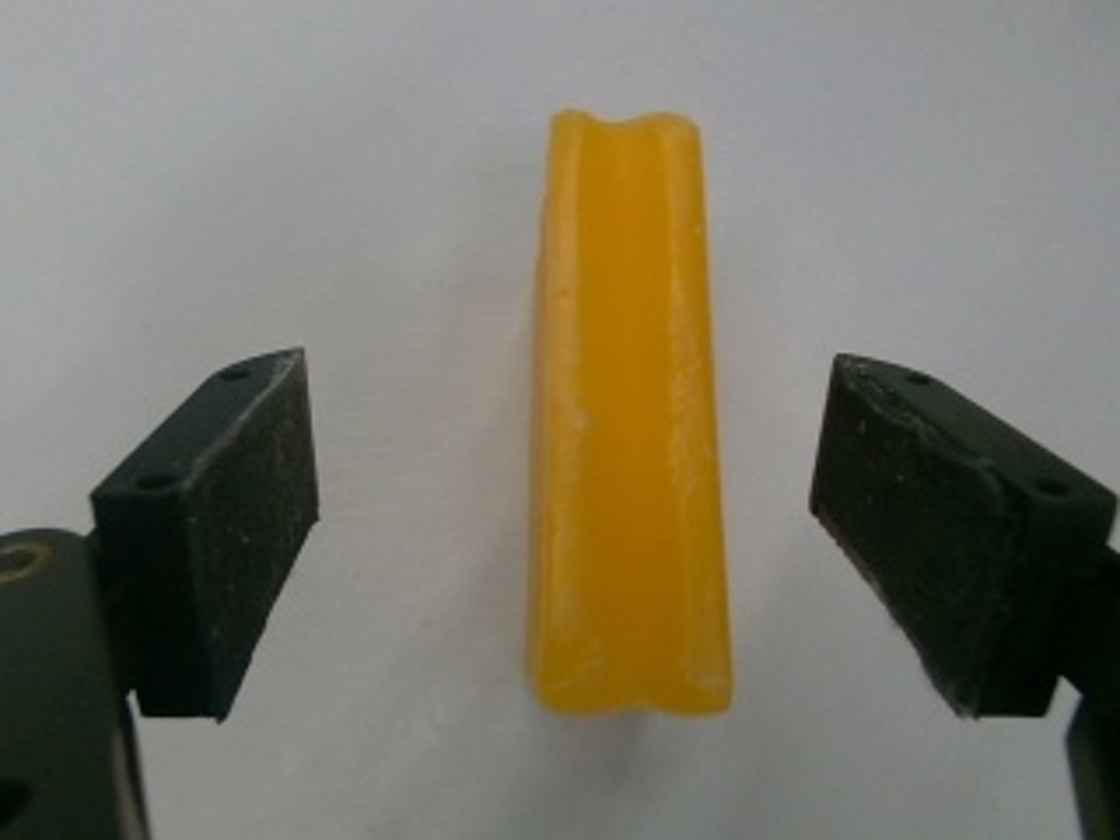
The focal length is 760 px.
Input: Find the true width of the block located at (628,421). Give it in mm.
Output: About 31 mm
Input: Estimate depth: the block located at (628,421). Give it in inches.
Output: About 5 in
